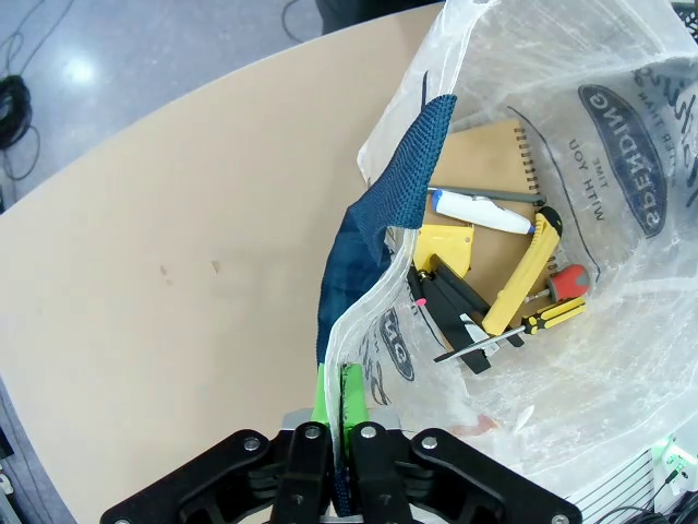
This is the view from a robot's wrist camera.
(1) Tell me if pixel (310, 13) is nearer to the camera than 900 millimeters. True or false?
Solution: false
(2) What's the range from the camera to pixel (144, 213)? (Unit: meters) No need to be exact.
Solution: roughly 0.38 meters
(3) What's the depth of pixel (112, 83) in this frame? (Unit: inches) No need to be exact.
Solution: roughly 46 inches
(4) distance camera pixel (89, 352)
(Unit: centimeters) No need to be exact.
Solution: roughly 38 centimeters
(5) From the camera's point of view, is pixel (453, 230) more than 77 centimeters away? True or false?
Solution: false
